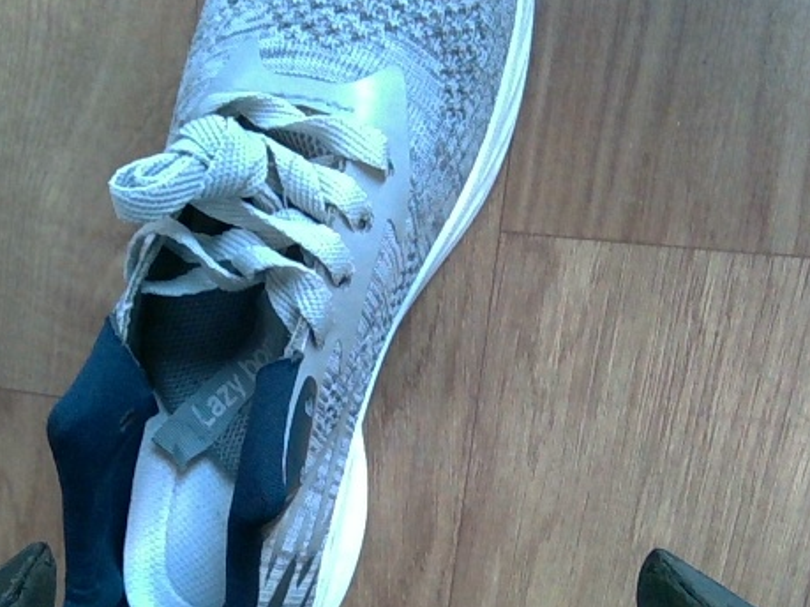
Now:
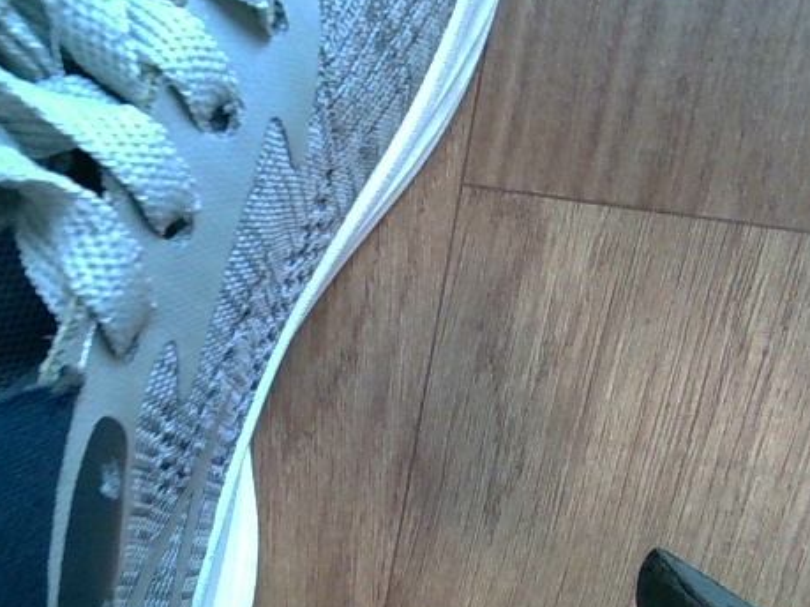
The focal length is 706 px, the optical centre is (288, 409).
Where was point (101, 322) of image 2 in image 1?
[313, 329]
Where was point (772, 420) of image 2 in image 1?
[725, 381]
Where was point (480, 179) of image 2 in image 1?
[512, 227]
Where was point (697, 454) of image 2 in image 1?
[675, 407]
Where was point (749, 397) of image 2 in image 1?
[708, 366]
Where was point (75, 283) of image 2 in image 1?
[302, 311]
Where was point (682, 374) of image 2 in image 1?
[660, 352]
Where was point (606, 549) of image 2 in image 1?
[615, 479]
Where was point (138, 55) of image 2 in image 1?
[324, 199]
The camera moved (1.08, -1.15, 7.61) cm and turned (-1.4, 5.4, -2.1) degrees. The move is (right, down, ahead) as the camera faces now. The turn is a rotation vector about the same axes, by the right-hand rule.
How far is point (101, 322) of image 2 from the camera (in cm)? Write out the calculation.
Match in image 1: (313, 329)
Lens distortion: small
With the camera's turn undone = (313, 329) rotated by (1.4, -5.4, 2.1) degrees = (250, 311)
Disparity in x = 250 - 101 = 149 px
Pixels from centre = 250 - 288 = -38 px
Depth = (focal length * move right - pixels from centre * move ahead) / disparity = (706 * 1.08 - (-38) * 7.61) / 149 = (762.48 - (-289.18)) / 149 = 1051.66 / 149 = 7.1 cm
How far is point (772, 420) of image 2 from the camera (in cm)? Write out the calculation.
Match in image 1: (725, 381)
Lens distortion: small
With the camera's turn undone = (725, 381) rotated by (1.4, -5.4, 2.1) degrees = (639, 380)
Disparity in x = 639 - 772 = -133 px
Pixels from centre = 639 - 288 = 351 px
Depth = (focal length * move right - pixels from centre * move ahead) / disparity = (706 * 1.08 - 351 * 7.61) / (-133) = (762.48 - 2671.11) / (-133) = -1908.63 / (-133) = 14.4 cm
